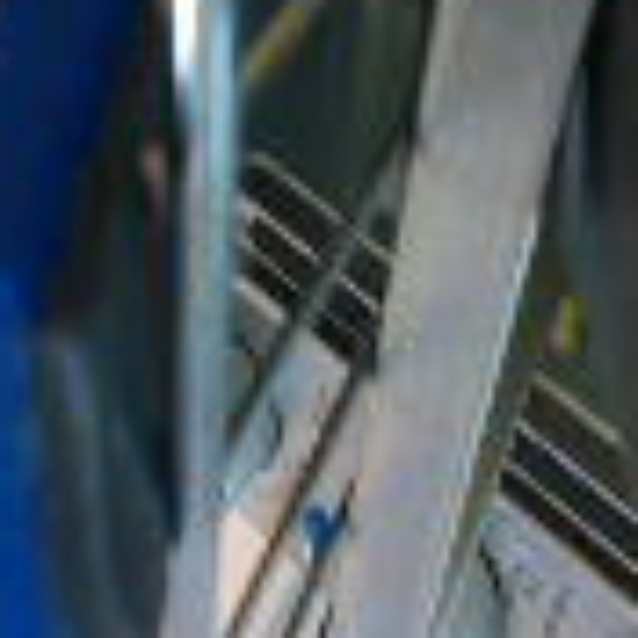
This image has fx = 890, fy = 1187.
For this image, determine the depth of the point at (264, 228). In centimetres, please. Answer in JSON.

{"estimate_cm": 24}

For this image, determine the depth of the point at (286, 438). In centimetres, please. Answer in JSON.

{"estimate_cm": 26}

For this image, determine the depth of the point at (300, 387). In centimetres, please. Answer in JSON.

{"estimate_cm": 25}

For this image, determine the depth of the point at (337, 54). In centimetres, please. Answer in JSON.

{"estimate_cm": 26}

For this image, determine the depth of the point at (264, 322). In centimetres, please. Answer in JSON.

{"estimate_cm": 25}

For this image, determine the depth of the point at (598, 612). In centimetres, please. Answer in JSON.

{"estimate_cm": 22}

